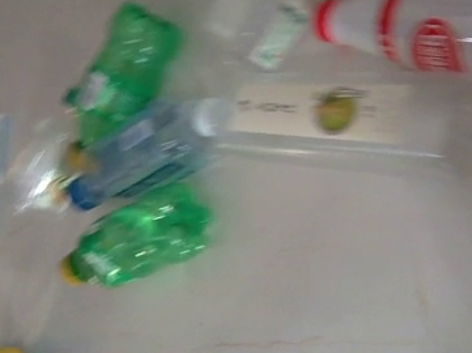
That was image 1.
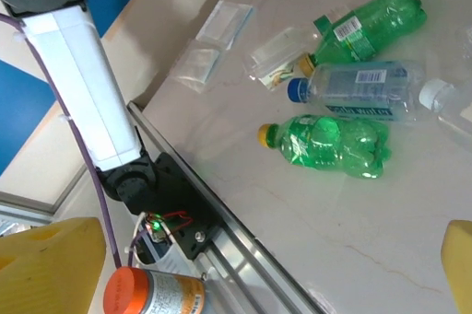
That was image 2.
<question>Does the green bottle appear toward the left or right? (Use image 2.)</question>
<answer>right</answer>
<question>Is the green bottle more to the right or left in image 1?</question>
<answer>left</answer>
